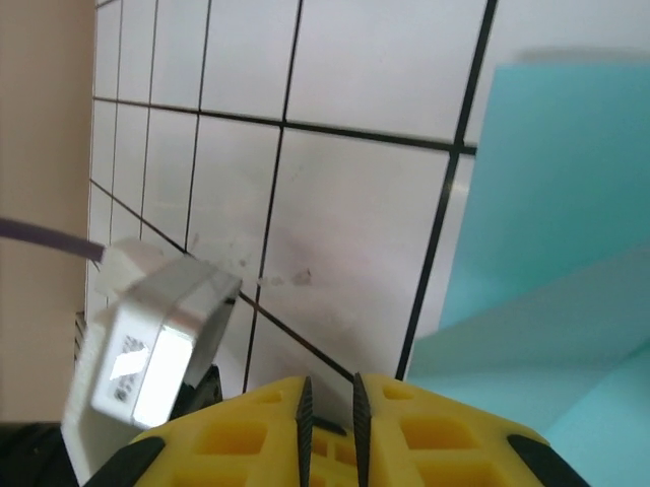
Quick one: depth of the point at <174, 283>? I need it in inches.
4.8in

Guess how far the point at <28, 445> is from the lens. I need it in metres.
0.153m

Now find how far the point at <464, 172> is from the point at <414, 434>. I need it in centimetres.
8.8cm

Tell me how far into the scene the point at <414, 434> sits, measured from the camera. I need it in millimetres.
70mm

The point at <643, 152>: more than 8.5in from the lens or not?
no

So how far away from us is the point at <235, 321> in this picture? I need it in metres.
0.245m

